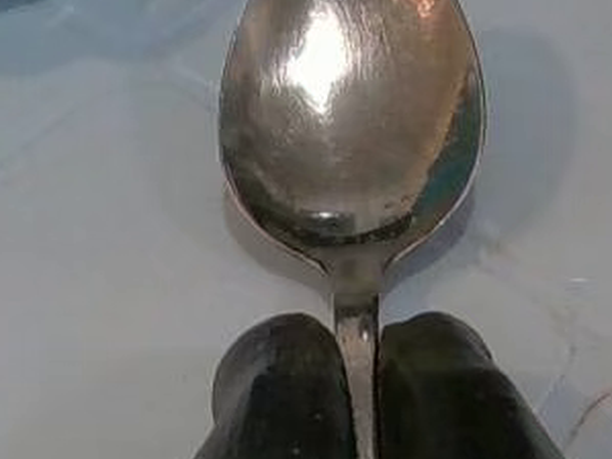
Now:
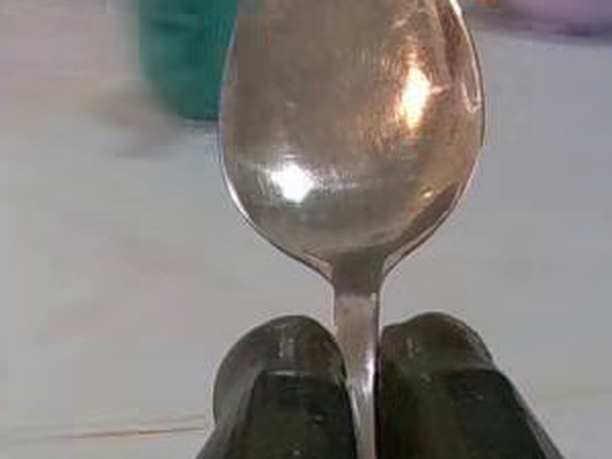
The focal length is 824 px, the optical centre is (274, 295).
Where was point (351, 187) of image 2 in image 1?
moved
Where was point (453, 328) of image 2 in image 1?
on the gripper
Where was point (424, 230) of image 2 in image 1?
moved
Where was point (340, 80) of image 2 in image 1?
moved
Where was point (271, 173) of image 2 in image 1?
moved
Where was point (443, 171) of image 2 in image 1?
moved
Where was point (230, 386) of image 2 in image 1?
on the gripper
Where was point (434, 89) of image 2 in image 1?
moved
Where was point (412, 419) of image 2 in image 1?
on the gripper
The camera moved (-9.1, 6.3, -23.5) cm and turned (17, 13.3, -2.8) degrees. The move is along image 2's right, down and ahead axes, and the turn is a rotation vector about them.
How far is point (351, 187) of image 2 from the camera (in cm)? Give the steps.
In image 1: it moved, so can't triangulate
Depth ~ 11.8 cm
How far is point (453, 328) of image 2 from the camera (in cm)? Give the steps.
In image 1: it moves with the camera, so can't triangulate
Depth ~ 9.2 cm
